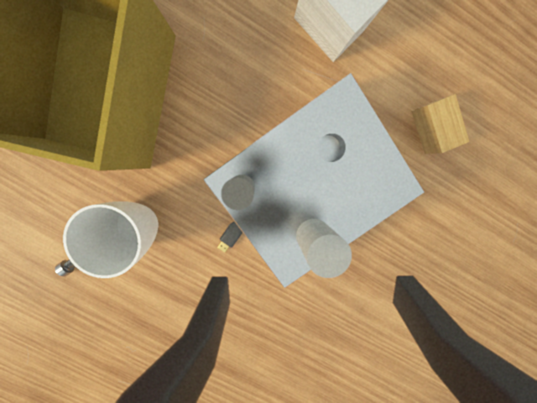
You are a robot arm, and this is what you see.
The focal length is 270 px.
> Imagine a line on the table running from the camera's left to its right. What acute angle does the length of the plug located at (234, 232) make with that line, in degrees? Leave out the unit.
55
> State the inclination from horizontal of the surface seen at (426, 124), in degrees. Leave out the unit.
90
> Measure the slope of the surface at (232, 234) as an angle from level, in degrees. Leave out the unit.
0
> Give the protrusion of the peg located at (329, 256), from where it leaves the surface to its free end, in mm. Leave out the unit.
42
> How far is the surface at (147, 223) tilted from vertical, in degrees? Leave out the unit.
5
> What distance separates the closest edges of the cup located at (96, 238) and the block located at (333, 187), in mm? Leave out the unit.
52
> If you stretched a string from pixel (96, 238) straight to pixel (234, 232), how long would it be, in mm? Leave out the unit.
103
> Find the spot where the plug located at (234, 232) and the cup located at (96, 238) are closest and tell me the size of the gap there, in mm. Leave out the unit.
49
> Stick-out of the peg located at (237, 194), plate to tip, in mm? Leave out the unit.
39
